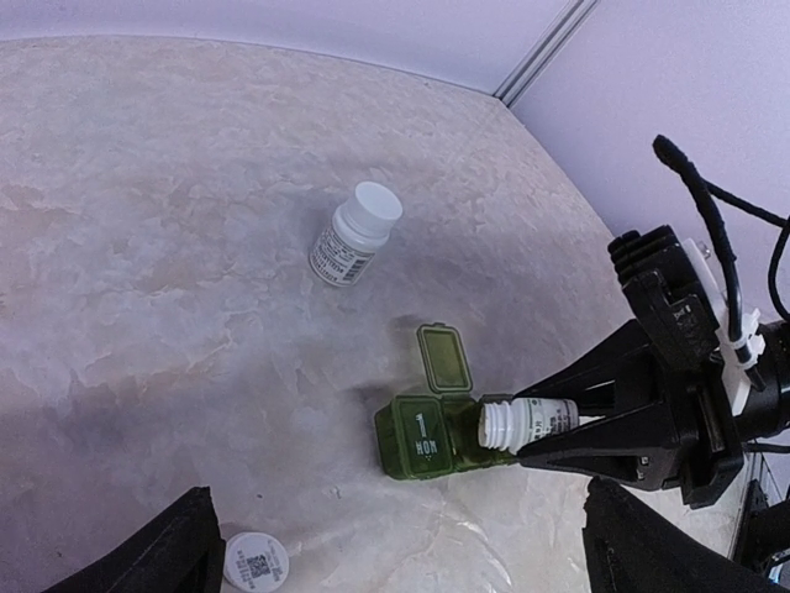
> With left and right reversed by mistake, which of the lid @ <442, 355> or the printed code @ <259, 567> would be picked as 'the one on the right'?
The printed code
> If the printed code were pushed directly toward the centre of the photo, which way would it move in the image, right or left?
Right
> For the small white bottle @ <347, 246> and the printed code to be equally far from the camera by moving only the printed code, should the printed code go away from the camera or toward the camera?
Away from the camera
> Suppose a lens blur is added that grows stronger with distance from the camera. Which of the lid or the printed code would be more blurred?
The lid
